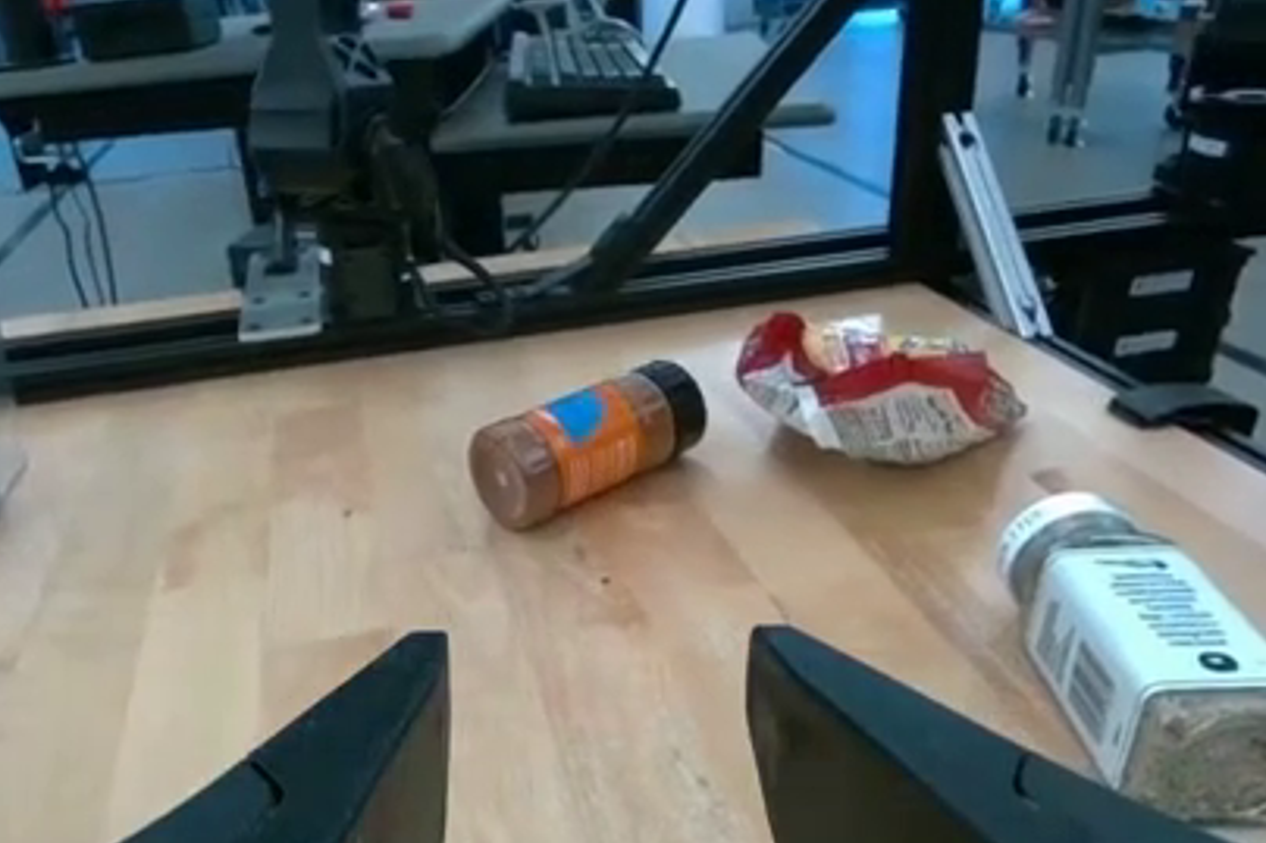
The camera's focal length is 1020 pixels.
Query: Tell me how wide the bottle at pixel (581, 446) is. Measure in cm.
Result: 4 centimetres
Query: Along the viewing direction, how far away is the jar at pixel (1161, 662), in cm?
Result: 27 centimetres
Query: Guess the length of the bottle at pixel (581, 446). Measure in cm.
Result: 11 centimetres
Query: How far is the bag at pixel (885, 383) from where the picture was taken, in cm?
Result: 39 centimetres
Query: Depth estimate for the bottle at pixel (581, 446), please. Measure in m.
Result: 0.42 metres
